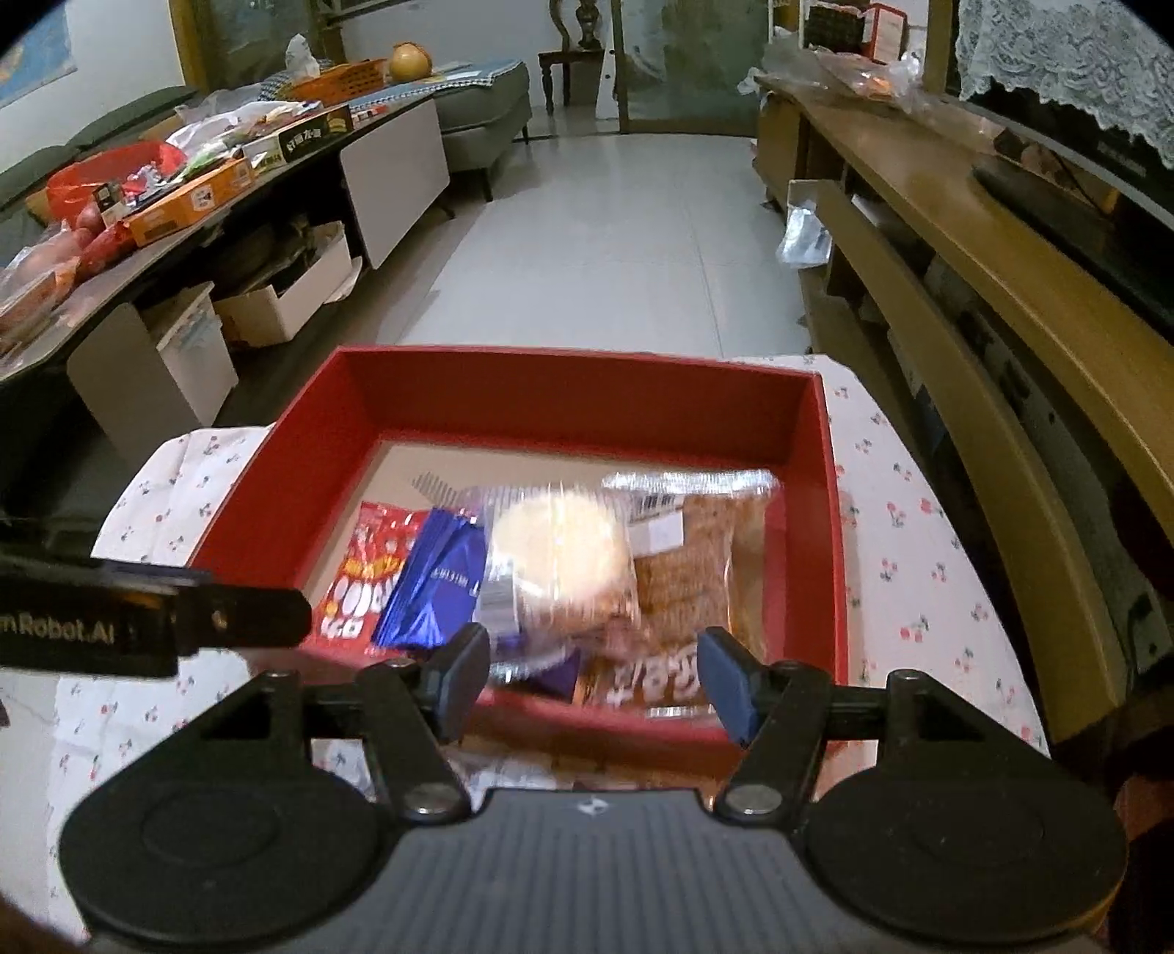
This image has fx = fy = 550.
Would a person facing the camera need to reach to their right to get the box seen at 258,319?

yes

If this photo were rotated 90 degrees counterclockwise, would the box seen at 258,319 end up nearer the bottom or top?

bottom

